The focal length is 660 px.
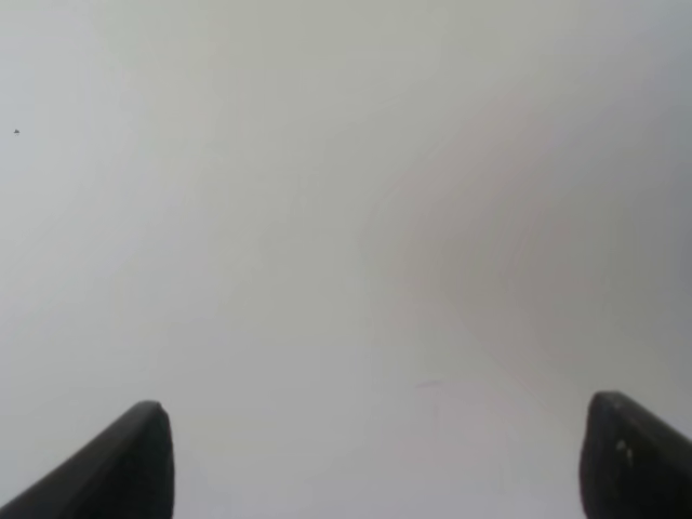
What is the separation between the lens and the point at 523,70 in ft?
0.610

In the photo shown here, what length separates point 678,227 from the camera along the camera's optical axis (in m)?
0.200

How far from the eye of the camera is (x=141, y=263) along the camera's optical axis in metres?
0.202

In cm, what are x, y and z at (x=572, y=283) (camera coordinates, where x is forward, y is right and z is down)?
(20.5, 7.1, 0.9)

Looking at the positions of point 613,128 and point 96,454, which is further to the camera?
point 613,128

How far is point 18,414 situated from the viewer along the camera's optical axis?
0.218 metres

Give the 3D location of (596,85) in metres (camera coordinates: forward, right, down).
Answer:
(0.187, 0.071, -0.048)

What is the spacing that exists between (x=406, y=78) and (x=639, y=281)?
0.095 meters

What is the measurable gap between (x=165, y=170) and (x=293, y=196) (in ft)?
0.125

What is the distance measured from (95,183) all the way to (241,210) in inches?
1.70

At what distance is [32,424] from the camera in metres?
0.219

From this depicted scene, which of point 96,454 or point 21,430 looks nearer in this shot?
point 96,454

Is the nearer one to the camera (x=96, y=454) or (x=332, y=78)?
(x=96, y=454)

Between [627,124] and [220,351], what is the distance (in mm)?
141

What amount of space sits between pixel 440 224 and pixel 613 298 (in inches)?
2.35

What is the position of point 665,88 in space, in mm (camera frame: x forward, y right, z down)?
(188, 91, -47)

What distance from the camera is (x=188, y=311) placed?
20.7 centimetres

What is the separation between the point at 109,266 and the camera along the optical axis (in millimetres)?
203

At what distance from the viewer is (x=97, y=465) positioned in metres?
0.085

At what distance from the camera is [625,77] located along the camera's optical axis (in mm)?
187

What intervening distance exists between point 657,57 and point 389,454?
0.147 m
